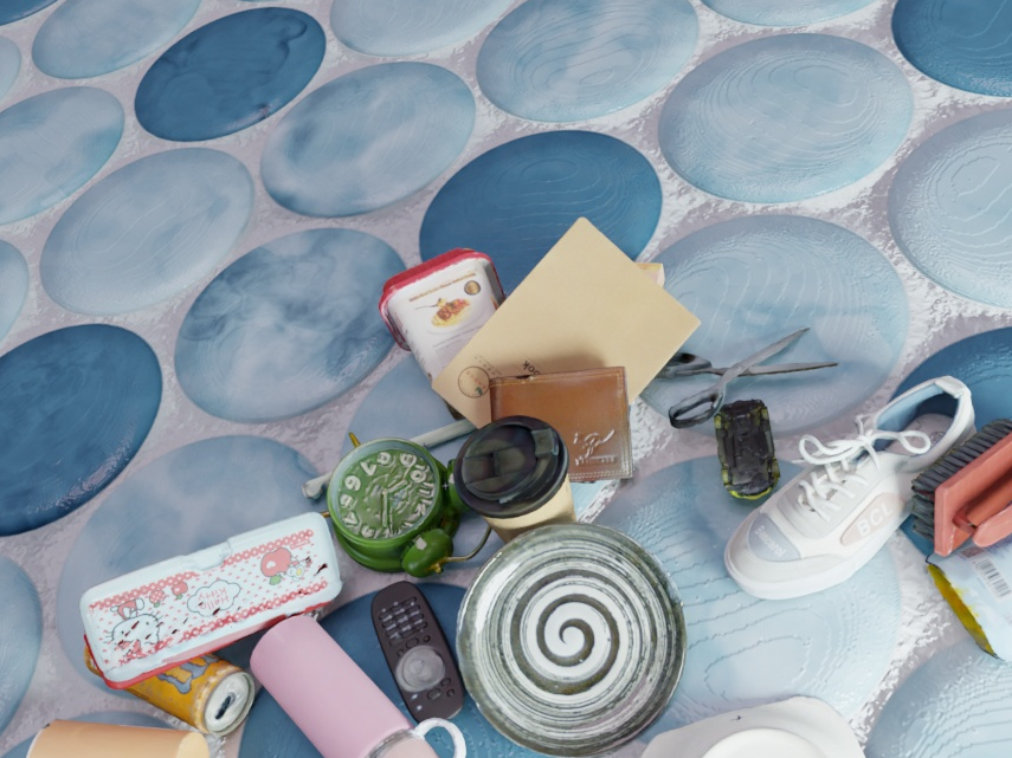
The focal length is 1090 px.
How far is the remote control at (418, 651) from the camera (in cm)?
89.3
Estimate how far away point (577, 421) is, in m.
0.931
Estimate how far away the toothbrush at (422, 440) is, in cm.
102.0
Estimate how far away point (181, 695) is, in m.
0.887
